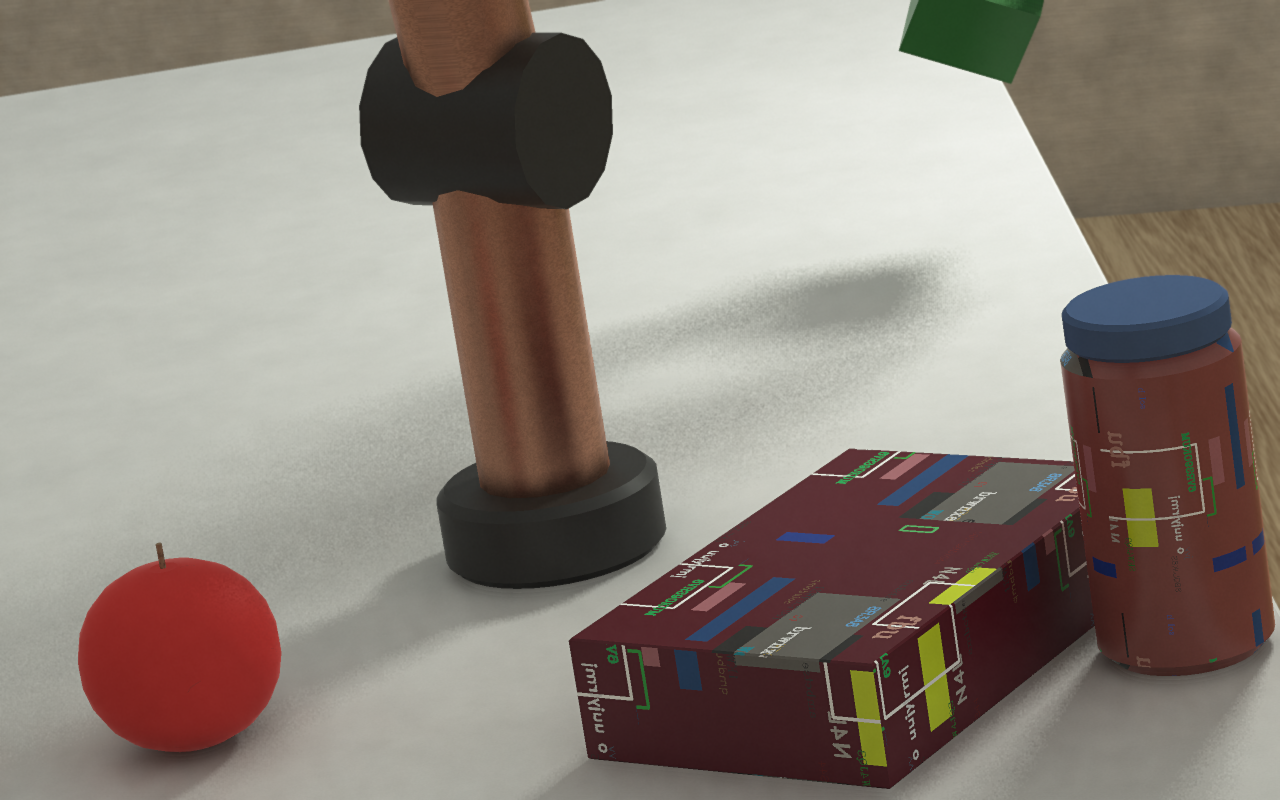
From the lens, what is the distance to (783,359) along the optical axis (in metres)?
2.389

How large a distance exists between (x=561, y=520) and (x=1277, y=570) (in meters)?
1.803

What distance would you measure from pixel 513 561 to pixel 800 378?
0.896 ft

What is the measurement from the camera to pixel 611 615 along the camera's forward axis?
1942 millimetres

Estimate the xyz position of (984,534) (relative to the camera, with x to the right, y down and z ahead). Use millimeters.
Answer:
(134, 52, 1966)

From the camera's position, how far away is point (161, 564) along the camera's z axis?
1.999m

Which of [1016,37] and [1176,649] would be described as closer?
[1176,649]

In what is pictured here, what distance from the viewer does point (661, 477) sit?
2250mm

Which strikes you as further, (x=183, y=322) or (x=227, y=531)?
(x=183, y=322)

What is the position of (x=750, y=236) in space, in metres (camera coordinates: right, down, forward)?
(0.057, -0.084, 2.599)

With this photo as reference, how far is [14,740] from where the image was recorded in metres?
2.055

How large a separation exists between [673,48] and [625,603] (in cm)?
109.6

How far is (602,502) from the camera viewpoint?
6.981ft

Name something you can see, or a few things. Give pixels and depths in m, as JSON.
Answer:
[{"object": "jar", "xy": [1166, 475], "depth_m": 1.899}]

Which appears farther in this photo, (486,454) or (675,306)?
(675,306)

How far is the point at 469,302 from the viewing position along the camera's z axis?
212.0 cm

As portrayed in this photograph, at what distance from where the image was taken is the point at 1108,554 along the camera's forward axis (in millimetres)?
1922

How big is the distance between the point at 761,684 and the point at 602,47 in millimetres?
1203
